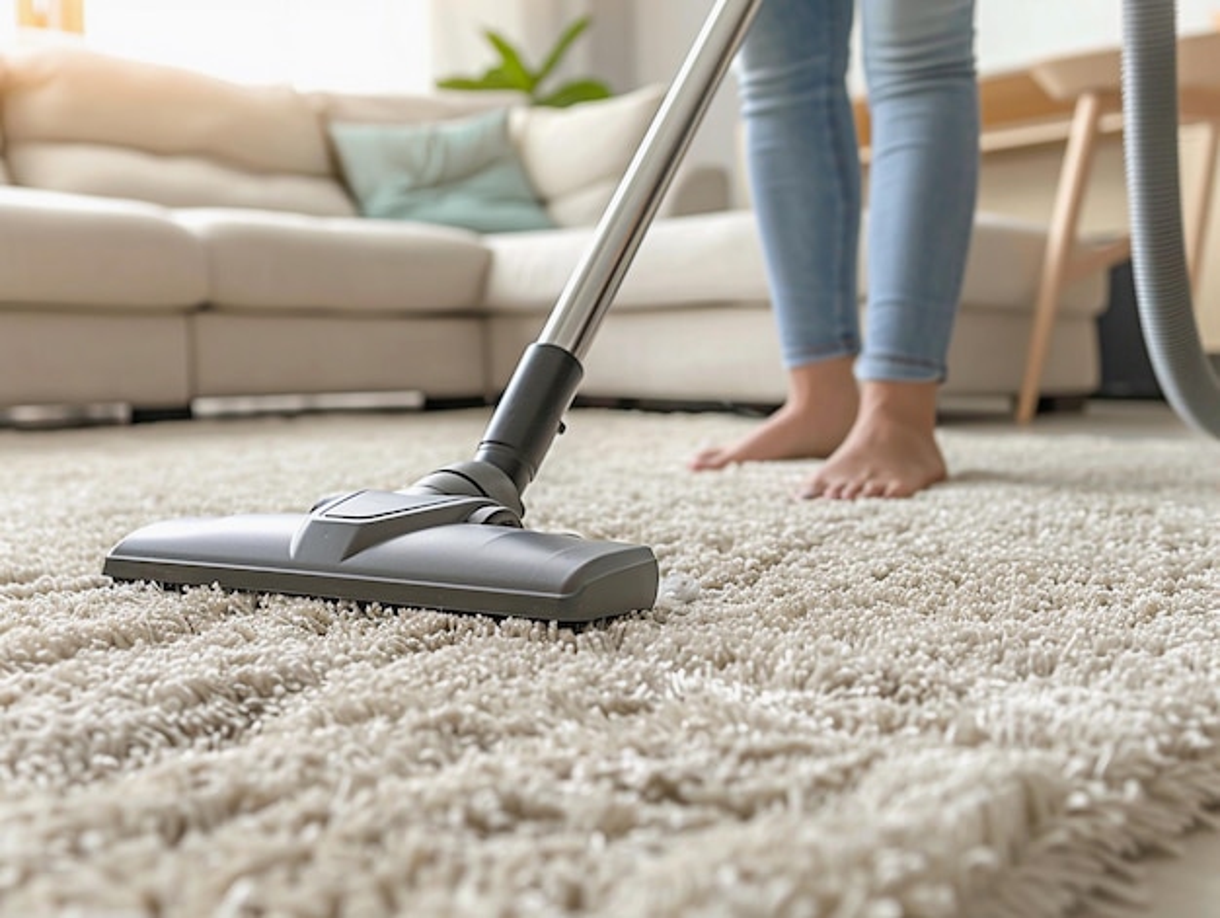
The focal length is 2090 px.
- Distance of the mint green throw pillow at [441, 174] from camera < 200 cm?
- no
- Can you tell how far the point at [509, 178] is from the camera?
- About 432.6 cm from the camera.
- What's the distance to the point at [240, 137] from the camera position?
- About 419.0 cm.
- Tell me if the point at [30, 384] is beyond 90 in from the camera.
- yes
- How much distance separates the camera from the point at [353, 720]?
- 168.1 cm, roughly.
